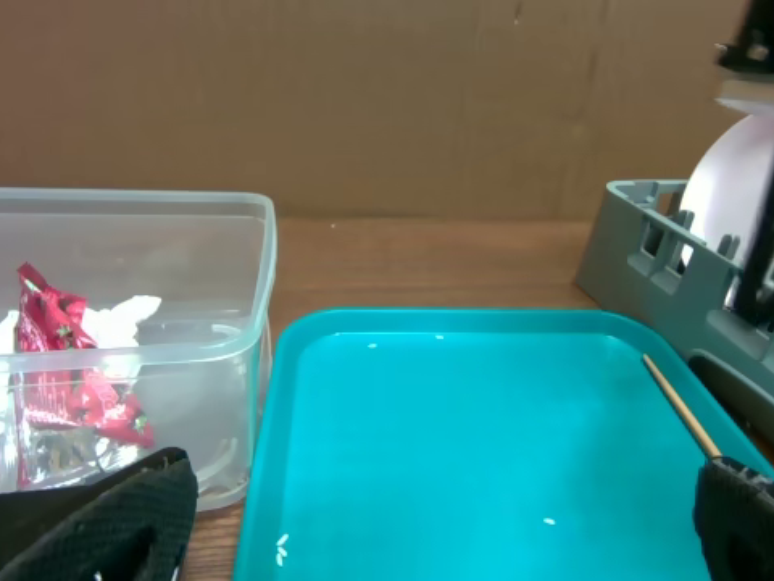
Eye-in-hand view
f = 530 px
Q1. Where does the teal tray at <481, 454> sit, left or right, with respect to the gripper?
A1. right

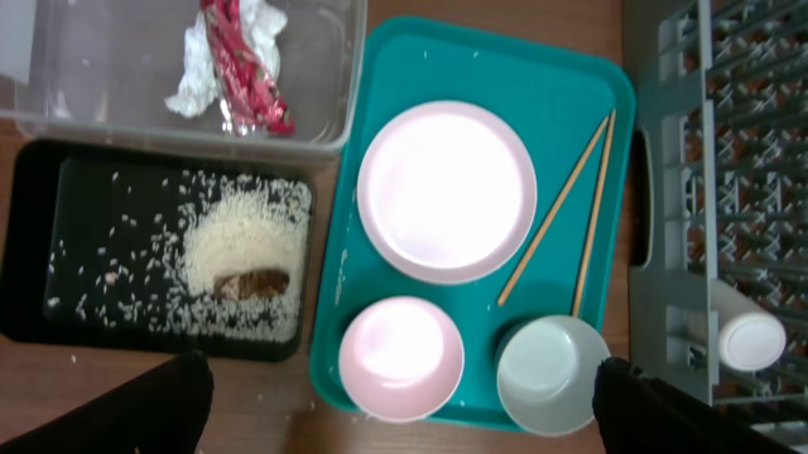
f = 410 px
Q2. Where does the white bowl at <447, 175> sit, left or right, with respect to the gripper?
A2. right

